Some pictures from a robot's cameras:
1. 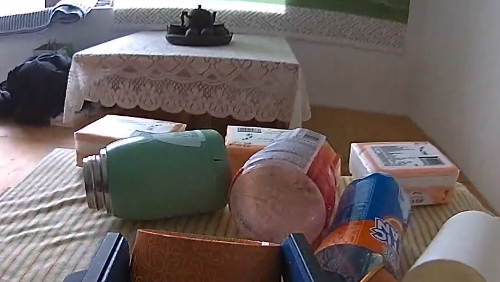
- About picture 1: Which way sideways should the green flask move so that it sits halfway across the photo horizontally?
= right
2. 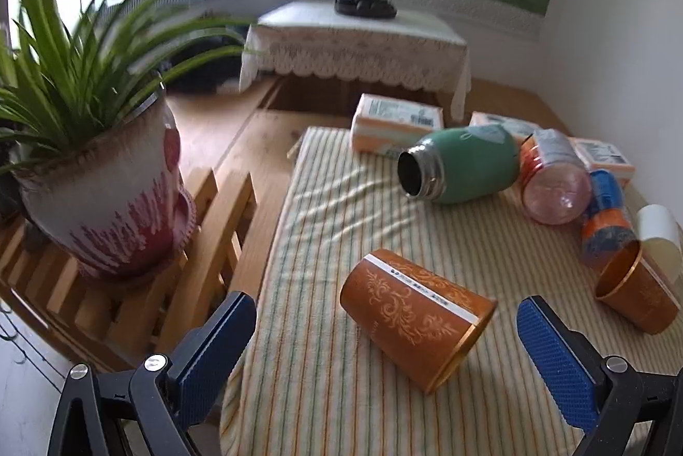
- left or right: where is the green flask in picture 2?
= right
